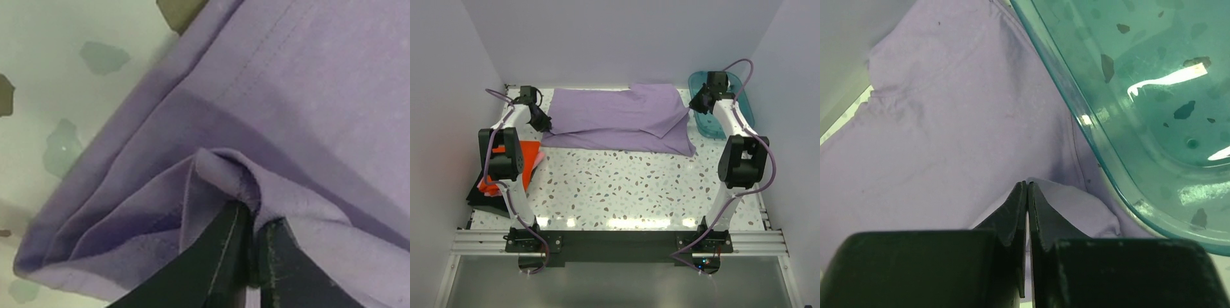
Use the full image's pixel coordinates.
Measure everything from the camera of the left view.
Is the point at x=407, y=210 located more distant from the camera compared to the point at x=135, y=66? Write 1 for yes and 0 for no.

1

Seen from the camera, which is farther off, the point at x=52, y=136 or the point at x=391, y=234?

The point at x=391, y=234.

Give me the depth of the point at x=320, y=54. Use centimetres. Round it.

17 cm.

Tell me the distance from the camera to the point at x=104, y=250. Use centimetres. Round it.

19 cm.

Is the point at x=28, y=298 more than 10 cm from where the picture was taken? Write 1 for yes and 0 for no.

1

So how far is the point at x=28, y=298 from the point at x=320, y=54 (centimetres)? Round it.

13 cm.

